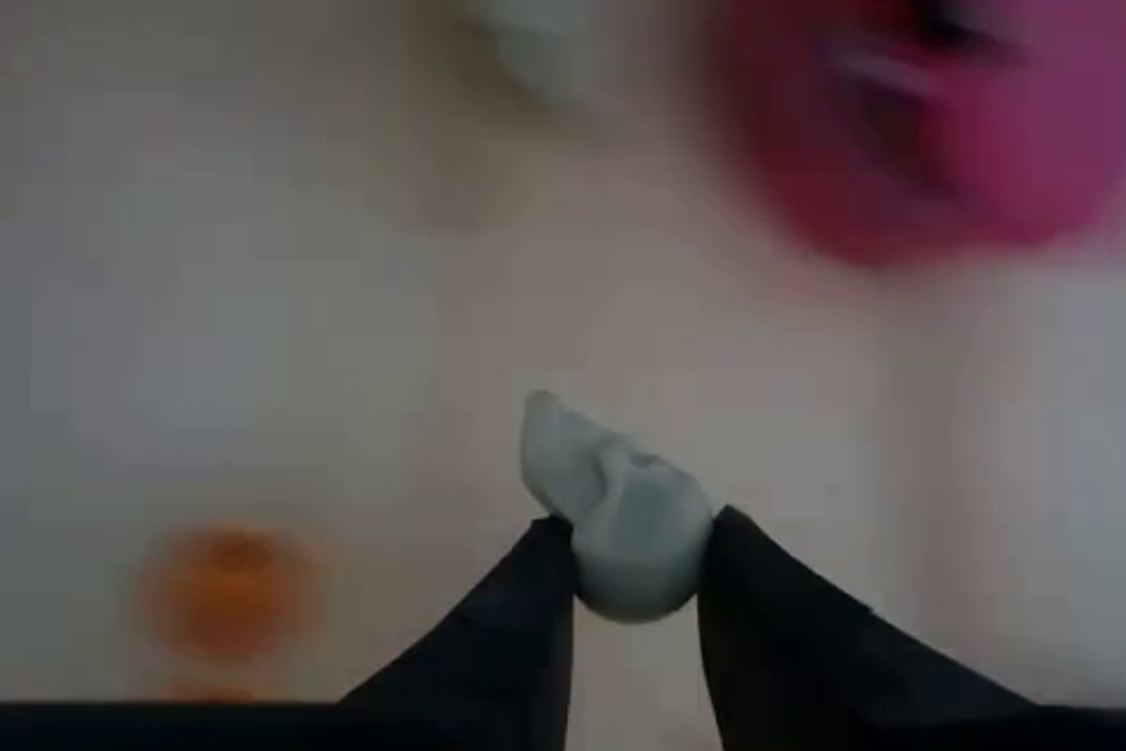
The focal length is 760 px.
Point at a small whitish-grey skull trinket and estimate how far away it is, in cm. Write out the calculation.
Location: (619, 531)
Endpoints: (522, 468), (699, 578)
Apparent span = √((699 − 522)² + (578 − 468)²) = 208 px
Real span ≈ 2.9 cm
Distance = focal length × real span / apparent span = 760 × 2.9 / 208 = 10.6 cm
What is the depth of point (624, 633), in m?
0.165
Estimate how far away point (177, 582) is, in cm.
13.5
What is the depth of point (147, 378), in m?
0.137
